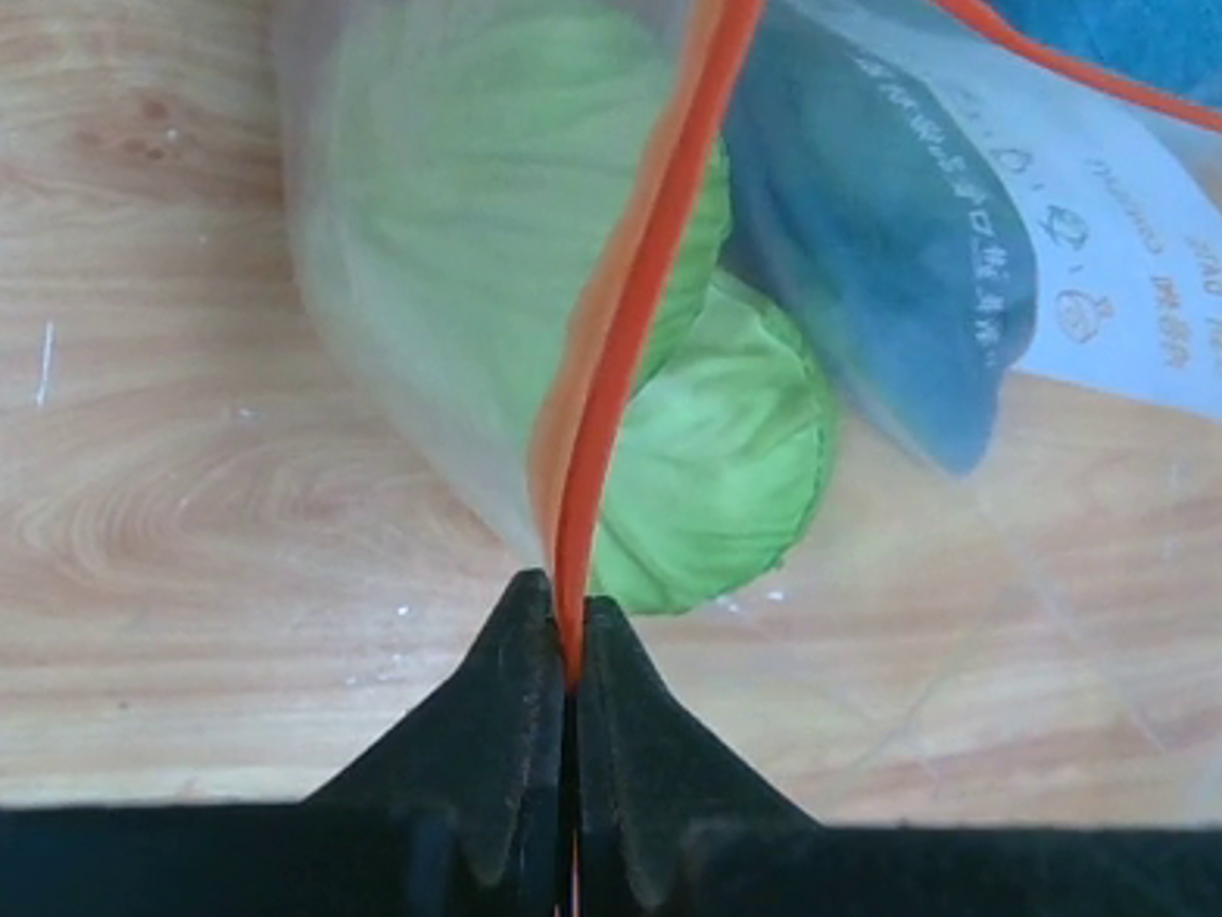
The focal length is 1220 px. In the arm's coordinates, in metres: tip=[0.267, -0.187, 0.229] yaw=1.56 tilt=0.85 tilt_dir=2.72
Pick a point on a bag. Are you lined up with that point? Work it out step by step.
Bag: at (939, 534)
Going straight down, the gripper lands at: (270, 446)
Error right in the image ≈ 0.243 m
Error up in the image ≈ -0.038 m
Image right, in the arm's axes = (cos(yaw), sin(yaw)) = (cos(1.56), sin(1.56)) = (0.011, 1.000)
Image up, in the arm's axes = (-sin(yaw), cos(yaw)) = (-1.000, 0.011)
Move = error right × image right + error up × image up = 0.243 × (0.011, 1.000) + (-0.038) × (-1.000, 0.011) = (0.041, 0.243) m
New position = tip + move = (0.267, -0.187) + (0.041, 0.243) = (0.308, 0.056) m
Length of the move = √(0.041² + 0.243²) = 0.246 m
Lined up (within 0.02 m)? 0.246 ≥ 0.02, so no
